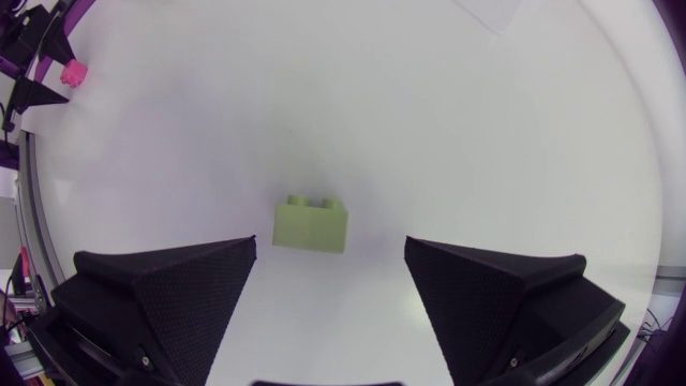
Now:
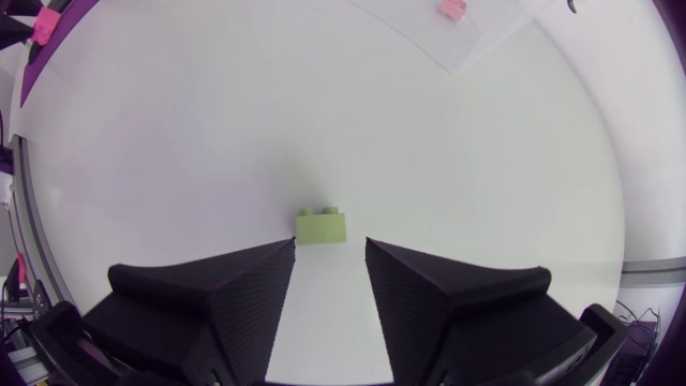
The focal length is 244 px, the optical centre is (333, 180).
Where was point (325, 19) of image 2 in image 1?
out of view
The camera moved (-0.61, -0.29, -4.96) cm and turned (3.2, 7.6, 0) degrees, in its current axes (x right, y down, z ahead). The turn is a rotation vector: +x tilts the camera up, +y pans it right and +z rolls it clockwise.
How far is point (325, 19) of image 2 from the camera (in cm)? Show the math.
Match in image 1: out of view, so can't triangulate
Estimated depth ≈ 21.7 cm
